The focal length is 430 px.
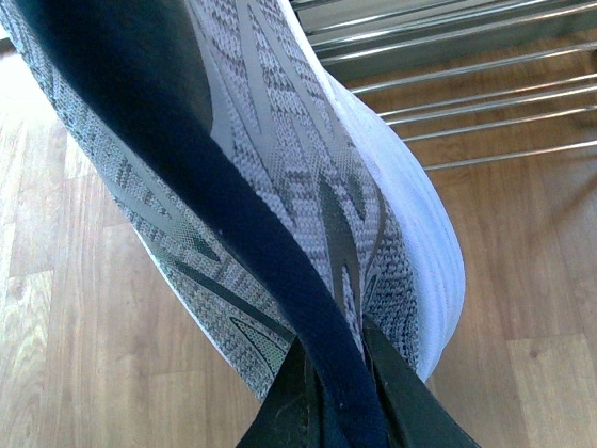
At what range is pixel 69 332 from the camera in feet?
2.283

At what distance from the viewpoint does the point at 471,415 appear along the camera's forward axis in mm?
536

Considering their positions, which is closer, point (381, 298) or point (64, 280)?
point (381, 298)

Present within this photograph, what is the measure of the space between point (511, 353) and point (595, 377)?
0.099 meters

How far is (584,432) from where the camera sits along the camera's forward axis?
506mm

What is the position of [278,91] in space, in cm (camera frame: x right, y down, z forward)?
(-0.5, -3.1, 10.2)

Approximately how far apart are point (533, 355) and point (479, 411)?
0.102m

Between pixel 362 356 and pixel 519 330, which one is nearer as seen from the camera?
pixel 362 356

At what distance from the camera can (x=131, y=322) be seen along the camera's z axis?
2.218 feet

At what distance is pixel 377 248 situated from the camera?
11.1 centimetres

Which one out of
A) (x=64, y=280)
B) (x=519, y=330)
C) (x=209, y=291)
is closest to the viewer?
(x=209, y=291)

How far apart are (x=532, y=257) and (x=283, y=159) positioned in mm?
592

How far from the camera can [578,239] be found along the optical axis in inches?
22.81

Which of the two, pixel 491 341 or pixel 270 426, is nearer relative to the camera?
pixel 270 426

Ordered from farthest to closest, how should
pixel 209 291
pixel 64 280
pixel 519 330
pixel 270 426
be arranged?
1. pixel 64 280
2. pixel 519 330
3. pixel 209 291
4. pixel 270 426

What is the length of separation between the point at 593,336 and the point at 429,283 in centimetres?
55.3

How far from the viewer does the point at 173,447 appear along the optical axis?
0.596 meters

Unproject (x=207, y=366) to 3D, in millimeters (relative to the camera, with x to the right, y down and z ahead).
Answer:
(-136, 212, 625)

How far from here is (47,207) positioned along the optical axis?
79.7 cm

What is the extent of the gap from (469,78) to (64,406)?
0.828 m

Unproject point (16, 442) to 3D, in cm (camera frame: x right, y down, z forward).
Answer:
(-44.8, 34.6, 65.3)

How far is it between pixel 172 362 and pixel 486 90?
0.648 metres

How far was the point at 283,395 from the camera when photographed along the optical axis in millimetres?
67
